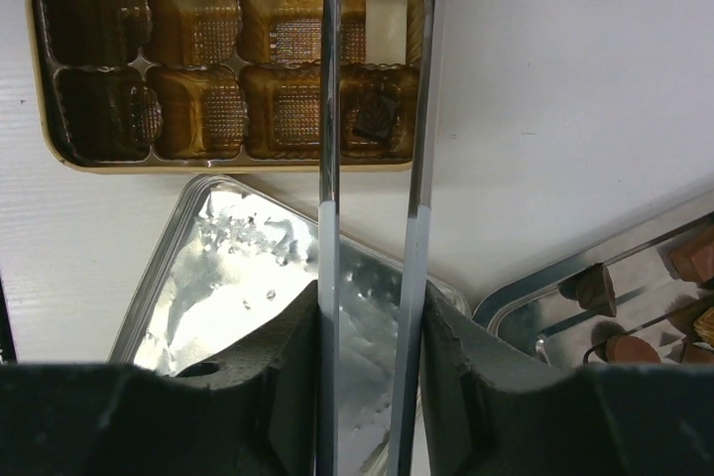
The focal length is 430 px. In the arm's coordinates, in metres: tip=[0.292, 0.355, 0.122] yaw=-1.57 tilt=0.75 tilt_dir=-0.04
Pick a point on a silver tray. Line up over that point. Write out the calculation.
Silver tray: at (233, 262)
Where the gripper would land: (367, 242)
Offset right in the picture ≈ -0.081 m
Offset up in the picture ≈ -0.011 m
Picture right, in the arm's axes = (cos(yaw), sin(yaw)) = (cos(-1.57), sin(-1.57)) = (0.001, -1.000)
Picture up, in the arm's axes = (-sin(yaw), cos(yaw)) = (1.000, 0.001)
Move = offset right × picture right + offset up × picture up = -0.081 × (0.001, -1.000) + (-0.011) × (1.000, 0.001) = (-0.011, 0.081) m
Target = tip + move = (0.292, 0.355) + (-0.011, 0.081) = (0.281, 0.436) m
Distance to move = √((-0.011)² + 0.081²) = 0.082 m
Lined up before moving (within 0.02 m)? 0.082 ≥ 0.02, so no
